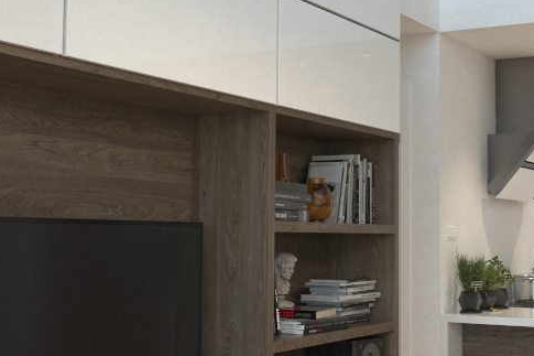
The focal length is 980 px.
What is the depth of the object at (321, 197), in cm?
373.6
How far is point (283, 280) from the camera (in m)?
3.61
